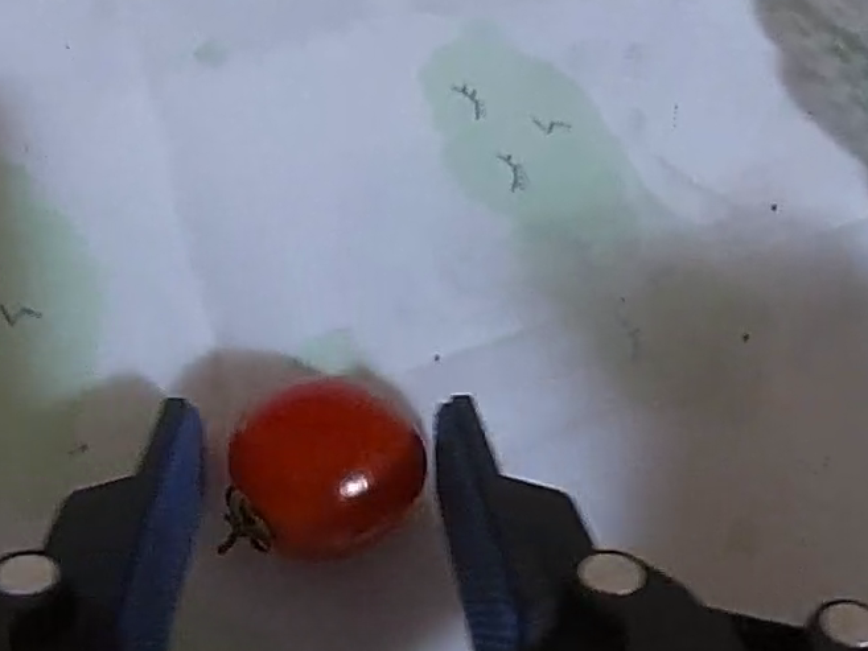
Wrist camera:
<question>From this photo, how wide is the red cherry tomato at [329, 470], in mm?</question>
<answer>roughly 28 mm</answer>
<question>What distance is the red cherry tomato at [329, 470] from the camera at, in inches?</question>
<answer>roughly 4.2 in</answer>
